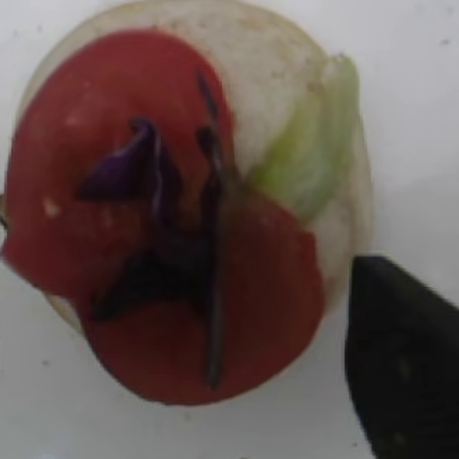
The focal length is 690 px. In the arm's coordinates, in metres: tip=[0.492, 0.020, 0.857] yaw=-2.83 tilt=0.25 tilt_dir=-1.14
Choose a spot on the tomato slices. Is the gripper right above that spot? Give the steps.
Tomato slices: pixel (154, 349)
Spot straight below the gripper: (174, 255)
Error right in the picture ≈ -0.005 m
Error up in the picture ≈ -0.023 m
Picture right, in the arm's axes = (cos(yaw), sin(yaw)) = (cos(-2.83), sin(-2.83)) = (-0.952, -0.307)
Picture up, in the arm's axes = (-sin(yaw), cos(yaw)) = (0.307, -0.952)
Move = error right × picture right + error up × picture up = -0.005 × (-0.952, -0.307) + (-0.023) × (0.307, -0.952) = (-0.002, 0.023) m
Target = tip + move = (0.492, 0.020) + (-0.002, 0.023) = (0.490, 0.043) m
Distance to move = √((-0.002)² + 0.023²) = 0.023 m
Lined up (within 0.02 m)? 0.023 ≥ 0.02, so no
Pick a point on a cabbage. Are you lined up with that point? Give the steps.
Cabbage: pixel (161, 232)
Spot straight below the gripper: (174, 255)
Error right in the picture ≈ -0.004 m
Error up in the picture ≈ 0.005 m
Picture right, in the arm's axes = (cos(yaw), sin(yaw)) = (cos(-2.83), sin(-2.83)) = (-0.952, -0.307)
Picture up, in the arm's axes = (-sin(yaw), cos(yaw)) = (0.307, -0.952)
Move = error right × picture right + error up × picture up = -0.004 × (-0.952, -0.307) + 0.005 × (0.307, -0.952) = (0.005, -0.004) m
Target = tip + move = (0.492, 0.020) + (0.005, -0.004) = (0.497, 0.016) m
Distance to move = √(0.005² + (-0.004)²) = 0.006 m
Lined up (within 0.02 m)? 0.006 < 0.02, so yes
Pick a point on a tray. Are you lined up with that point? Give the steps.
Tray: pixel (446, 13)
Spot straight below the gripper: (174, 255)
Error right in the picture ≈ 0.067 m
Error up in the picture ≈ 0.055 m
Picture right, in the arm's axes = (cos(yaw), sin(yaw)) = (cos(-2.83), sin(-2.83)) = (-0.952, -0.307)
Picture up, in the arm's axes = (-sin(yaw), cos(yaw)) = (0.307, -0.952)
Move = error right × picture right + error up × picture up = 0.067 × (-0.952, -0.307) + 0.055 × (0.307, -0.952) = (-0.047, -0.073) m
Target = tip + move = (0.492, 0.020) + (-0.047, -0.073) = (0.445, -0.053) m
Distance to move = √((-0.047)² + (-0.073)²) = 0.087 m
Lined up (within 0.02 m)? 0.087 ≥ 0.02, so no
